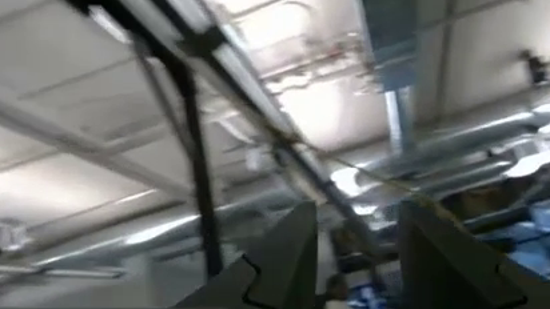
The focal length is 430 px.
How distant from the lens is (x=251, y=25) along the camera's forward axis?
9.679 feet

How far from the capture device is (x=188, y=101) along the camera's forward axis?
1.094 meters

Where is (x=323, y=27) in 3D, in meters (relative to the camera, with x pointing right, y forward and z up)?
(0.357, 3.086, 0.919)

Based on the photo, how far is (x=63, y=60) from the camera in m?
3.081

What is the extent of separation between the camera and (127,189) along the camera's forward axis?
16.130 feet

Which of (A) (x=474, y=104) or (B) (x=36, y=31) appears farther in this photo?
(A) (x=474, y=104)

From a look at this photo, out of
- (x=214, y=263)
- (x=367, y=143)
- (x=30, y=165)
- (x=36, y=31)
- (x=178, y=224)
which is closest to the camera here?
(x=214, y=263)

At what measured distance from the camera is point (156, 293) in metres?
5.945

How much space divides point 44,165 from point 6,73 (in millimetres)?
1247

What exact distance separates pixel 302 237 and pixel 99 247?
600.1 centimetres

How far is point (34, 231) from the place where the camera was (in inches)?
210.12

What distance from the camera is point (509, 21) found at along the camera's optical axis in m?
3.155

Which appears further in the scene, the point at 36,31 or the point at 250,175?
the point at 250,175

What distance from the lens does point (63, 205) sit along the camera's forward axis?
4.939m

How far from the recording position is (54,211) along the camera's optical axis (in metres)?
5.030

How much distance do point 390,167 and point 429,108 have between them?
1027 millimetres

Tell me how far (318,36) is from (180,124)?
2.345m

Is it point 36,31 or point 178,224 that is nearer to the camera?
point 36,31

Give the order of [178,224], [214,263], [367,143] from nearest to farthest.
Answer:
[214,263] → [367,143] → [178,224]

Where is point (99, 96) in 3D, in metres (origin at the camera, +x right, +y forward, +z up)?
(-1.339, 3.493, 0.450)

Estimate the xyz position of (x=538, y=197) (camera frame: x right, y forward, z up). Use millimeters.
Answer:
(3563, 5493, -592)

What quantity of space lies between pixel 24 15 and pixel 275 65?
1650 millimetres

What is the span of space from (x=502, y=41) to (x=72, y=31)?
126.92 inches
